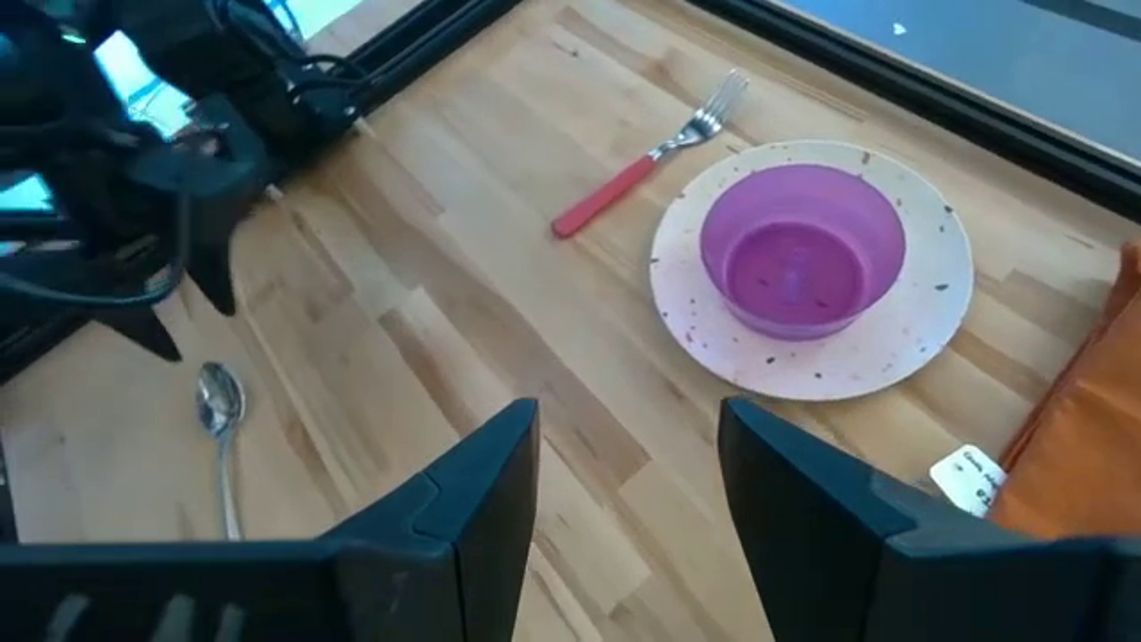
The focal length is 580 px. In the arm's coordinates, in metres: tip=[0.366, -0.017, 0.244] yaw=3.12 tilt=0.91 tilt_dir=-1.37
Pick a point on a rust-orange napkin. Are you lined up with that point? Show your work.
Rust-orange napkin: pixel (1072, 457)
Where the gripper would land, going straight down: (718, 575)
Offset right in the picture ≈ 0.189 m
Offset up in the picture ≈ 0.051 m
Picture right, in the arm's axes = (cos(yaw), sin(yaw)) = (cos(3.12), sin(3.12)) = (-1.000, 0.022)
Picture up, in the arm's axes = (-sin(yaw), cos(yaw)) = (-0.022, -1.000)
Move = offset right · picture right + offset up · picture up = 0.189 · (-1.000, 0.022) + 0.051 · (-0.022, -1.000) = (-0.190, -0.047) m
New position = tip + move = (0.366, -0.017) + (-0.190, -0.047) = (0.176, -0.064) m
Distance to move = √((-0.190)² + (-0.047)²) = 0.196 m
Lined up (within 0.02 m)? 0.196 ≥ 0.02, so no
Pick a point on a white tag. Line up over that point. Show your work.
White tag: pixel (968, 475)
Where the gripper would land, going straight down: (718, 575)
Offset right in the picture ≈ 0.141 m
Offset up in the picture ≈ 0.046 m
Picture right, in the arm's axes = (cos(yaw), sin(yaw)) = (cos(3.12), sin(3.12)) = (-1.000, 0.022)
Picture up, in the arm's axes = (-sin(yaw), cos(yaw)) = (-0.022, -1.000)
Move = offset right · picture right + offset up · picture up = 0.141 · (-1.000, 0.022) + 0.046 · (-0.022, -1.000) = (-0.142, -0.043) m
New position = tip + move = (0.366, -0.017) + (-0.142, -0.043) = (0.224, -0.060) m
Distance to move = √((-0.142)² + (-0.043)²) = 0.148 m
Lined up to begin with (within 0.02 m)? 0.148 ≥ 0.02, so no
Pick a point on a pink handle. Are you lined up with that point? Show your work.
Pink handle: pixel (592, 205)
Where the gripper would land, going straight down: (718, 575)
Offset right in the picture ≈ -0.069 m
Offset up in the picture ≈ 0.286 m
Picture right, in the arm's axes = (cos(yaw), sin(yaw)) = (cos(3.12), sin(3.12)) = (-1.000, 0.022)
Picture up, in the arm's axes = (-sin(yaw), cos(yaw)) = (-0.022, -1.000)
Move = offset right · picture right + offset up · picture up = -0.069 · (-1.000, 0.022) + 0.286 · (-0.022, -1.000) = (0.063, -0.288) m
New position = tip + move = (0.366, -0.017) + (0.063, -0.288) = (0.429, -0.305) m
Distance to move = √(0.063² + (-0.288)²) = 0.295 m
Lined up (within 0.02 m)? 0.295 ≥ 0.02, so no
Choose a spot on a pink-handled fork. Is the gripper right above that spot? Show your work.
Pink-handled fork: pixel (706, 123)
Where the gripper would land, going straight down: (718, 575)
Offset right in the picture ≈ 0.032 m (measured in the arm's xy plane; from this camera angle, the point appears left of the landing spot)
Offset up in the picture ≈ 0.361 m
Picture right, in the arm's axes = (cos(yaw), sin(yaw)) = (cos(3.12), sin(3.12)) = (-1.000, 0.022)
Picture up, in the arm's axes = (-sin(yaw), cos(yaw)) = (-0.022, -1.000)
Move = offset right · picture right + offset up · picture up = 0.032 · (-1.000, 0.022) + 0.361 · (-0.022, -1.000) = (-0.040, -0.360) m
New position = tip + move = (0.366, -0.017) + (-0.040, -0.360) = (0.326, -0.377) m
Distance to move = √((-0.040)² + (-0.360)²) = 0.362 m
Lined up (within 0.02 m)? 0.362 ≥ 0.02, so no
